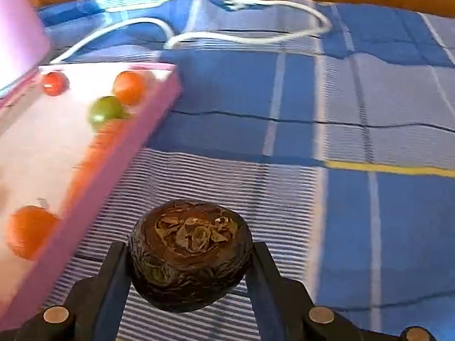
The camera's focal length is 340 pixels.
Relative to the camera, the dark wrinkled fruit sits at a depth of ten centimetres.
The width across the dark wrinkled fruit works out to four centimetres.
